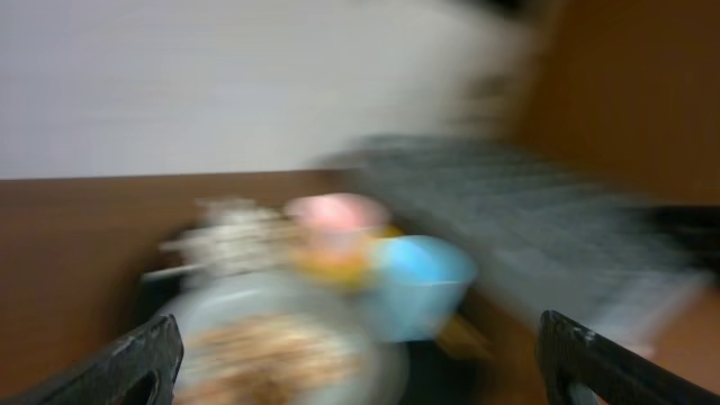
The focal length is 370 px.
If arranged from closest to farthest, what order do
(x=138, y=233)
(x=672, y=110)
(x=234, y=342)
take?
1. (x=234, y=342)
2. (x=138, y=233)
3. (x=672, y=110)

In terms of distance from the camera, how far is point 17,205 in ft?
1.41

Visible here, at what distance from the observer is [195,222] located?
0.48 m

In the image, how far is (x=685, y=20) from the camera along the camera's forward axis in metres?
0.69

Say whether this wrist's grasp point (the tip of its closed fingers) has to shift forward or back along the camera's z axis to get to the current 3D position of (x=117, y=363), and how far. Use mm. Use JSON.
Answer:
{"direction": "back", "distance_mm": 24}

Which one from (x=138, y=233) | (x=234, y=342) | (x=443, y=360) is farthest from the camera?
(x=138, y=233)

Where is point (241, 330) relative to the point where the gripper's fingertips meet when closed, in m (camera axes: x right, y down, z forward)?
(-0.105, 0.078, 0.227)

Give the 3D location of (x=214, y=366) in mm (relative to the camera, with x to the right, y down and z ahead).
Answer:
(-116, 128, 286)

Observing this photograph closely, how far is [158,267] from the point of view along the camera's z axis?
0.39 m

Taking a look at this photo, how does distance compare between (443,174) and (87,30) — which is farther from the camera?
(443,174)

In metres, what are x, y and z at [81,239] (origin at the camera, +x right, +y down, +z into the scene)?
(-0.310, 0.039, 0.401)

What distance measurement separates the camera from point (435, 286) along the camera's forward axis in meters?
0.32

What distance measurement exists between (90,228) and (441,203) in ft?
1.59

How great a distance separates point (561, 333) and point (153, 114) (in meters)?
0.59

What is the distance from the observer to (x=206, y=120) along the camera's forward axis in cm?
58.0

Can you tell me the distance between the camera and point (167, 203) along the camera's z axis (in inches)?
19.93

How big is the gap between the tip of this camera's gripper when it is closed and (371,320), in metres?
0.28

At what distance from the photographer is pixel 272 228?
425 mm

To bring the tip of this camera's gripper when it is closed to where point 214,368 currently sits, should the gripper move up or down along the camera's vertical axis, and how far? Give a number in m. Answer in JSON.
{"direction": "down", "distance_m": 0.095}

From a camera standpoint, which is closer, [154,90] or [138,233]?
[138,233]

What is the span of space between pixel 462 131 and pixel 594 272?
1.742ft

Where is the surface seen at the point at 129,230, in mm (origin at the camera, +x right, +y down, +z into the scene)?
(-277, 32, 434)

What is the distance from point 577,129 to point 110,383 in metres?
1.00

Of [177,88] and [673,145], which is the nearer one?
[177,88]

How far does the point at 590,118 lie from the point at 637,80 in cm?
11.4

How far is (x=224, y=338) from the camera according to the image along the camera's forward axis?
0.31m

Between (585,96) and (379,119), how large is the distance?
0.50 metres
